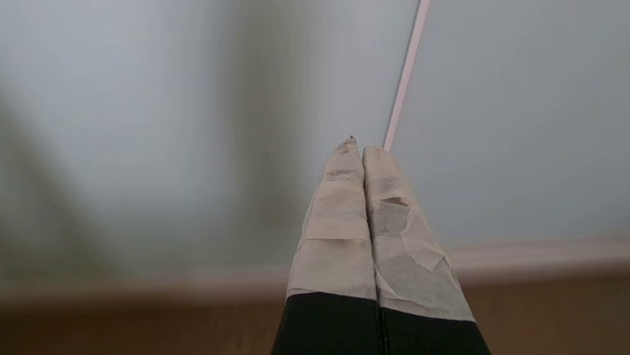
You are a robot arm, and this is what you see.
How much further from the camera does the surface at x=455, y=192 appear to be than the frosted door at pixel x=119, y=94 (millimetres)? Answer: 246 mm
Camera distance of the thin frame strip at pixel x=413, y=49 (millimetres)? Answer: 534 mm
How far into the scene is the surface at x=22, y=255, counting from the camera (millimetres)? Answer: 751 mm
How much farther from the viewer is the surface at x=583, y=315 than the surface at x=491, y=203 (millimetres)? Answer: 177 mm
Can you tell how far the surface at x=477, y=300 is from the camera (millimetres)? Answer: 1005 mm
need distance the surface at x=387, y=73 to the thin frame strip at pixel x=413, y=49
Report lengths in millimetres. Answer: 45 mm
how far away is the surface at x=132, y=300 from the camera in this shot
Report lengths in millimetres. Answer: 888 mm
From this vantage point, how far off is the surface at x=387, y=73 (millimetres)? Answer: 556 mm
